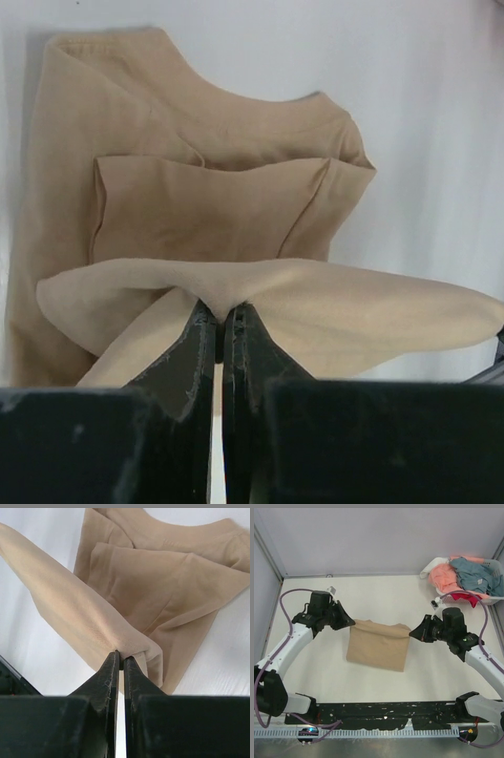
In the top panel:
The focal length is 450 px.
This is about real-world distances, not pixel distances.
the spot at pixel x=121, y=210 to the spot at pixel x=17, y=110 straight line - 0.08 meters
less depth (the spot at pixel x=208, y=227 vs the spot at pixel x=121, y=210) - the spot at pixel x=121, y=210
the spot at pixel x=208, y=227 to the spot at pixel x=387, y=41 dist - 0.25 meters
